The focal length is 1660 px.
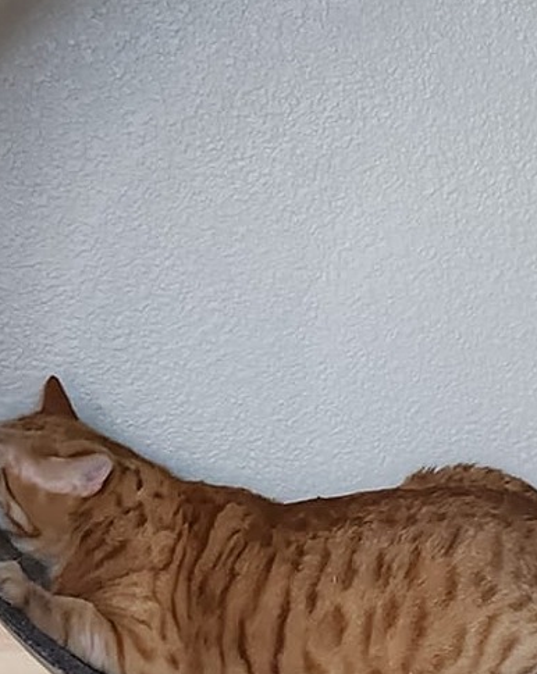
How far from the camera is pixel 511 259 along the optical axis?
167cm

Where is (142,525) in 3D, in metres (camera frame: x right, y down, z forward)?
(-0.12, 0.18, 1.55)

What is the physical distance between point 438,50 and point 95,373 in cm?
46

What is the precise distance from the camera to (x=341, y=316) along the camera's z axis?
1662mm

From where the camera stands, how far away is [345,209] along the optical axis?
1646 millimetres

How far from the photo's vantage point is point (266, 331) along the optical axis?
166 centimetres

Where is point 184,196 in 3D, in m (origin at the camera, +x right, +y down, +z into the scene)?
(-0.08, -0.14, 1.64)

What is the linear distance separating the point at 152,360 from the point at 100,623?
0.96ft

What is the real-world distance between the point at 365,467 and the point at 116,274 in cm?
32

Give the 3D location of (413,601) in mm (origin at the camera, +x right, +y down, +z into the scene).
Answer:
(131, 238, 1491)

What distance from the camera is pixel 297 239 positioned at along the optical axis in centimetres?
165

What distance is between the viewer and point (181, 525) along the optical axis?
1.55 meters

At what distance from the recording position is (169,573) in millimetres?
1521

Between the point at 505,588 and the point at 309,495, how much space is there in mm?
279

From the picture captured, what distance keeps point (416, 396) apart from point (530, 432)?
12cm

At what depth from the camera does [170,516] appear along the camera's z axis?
1.55 m

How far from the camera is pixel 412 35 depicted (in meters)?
1.64

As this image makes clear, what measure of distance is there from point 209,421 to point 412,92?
1.26 ft
